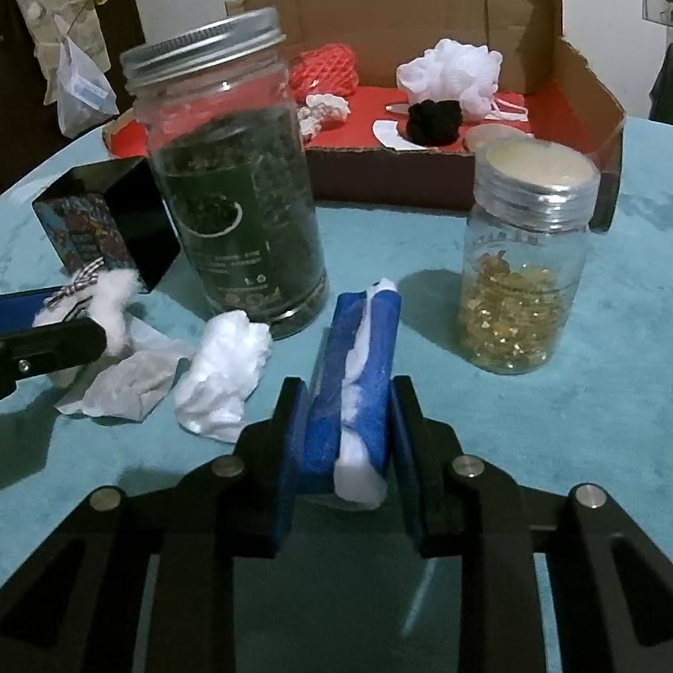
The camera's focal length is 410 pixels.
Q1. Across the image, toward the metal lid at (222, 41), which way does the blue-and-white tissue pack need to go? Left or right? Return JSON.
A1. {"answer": "left"}

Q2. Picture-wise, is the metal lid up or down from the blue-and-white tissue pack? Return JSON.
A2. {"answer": "up"}

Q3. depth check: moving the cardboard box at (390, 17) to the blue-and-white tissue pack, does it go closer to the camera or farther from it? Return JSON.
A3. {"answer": "closer"}

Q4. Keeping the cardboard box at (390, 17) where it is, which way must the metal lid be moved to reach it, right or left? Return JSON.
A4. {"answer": "right"}

